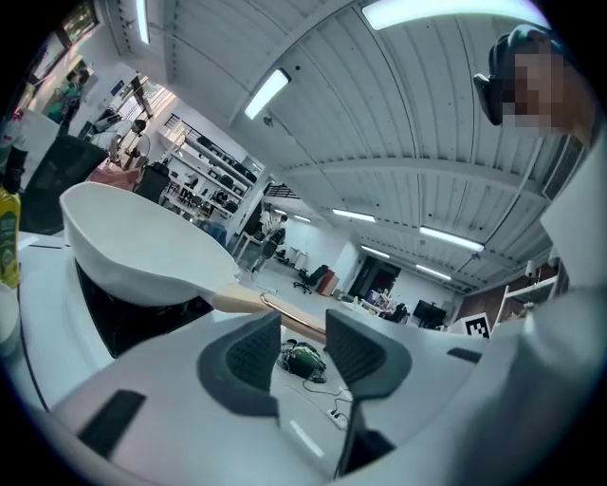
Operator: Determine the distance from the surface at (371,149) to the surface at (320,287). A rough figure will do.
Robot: Just about 13 feet.
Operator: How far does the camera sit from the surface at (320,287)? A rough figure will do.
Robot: About 15 feet from the camera.
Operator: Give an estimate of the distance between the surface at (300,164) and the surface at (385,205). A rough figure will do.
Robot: It's about 7 feet.
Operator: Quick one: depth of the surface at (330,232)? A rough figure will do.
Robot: 16 feet from the camera.
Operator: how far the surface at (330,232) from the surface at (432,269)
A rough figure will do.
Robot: approx 12 feet
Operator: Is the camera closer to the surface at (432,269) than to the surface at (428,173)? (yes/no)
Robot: No
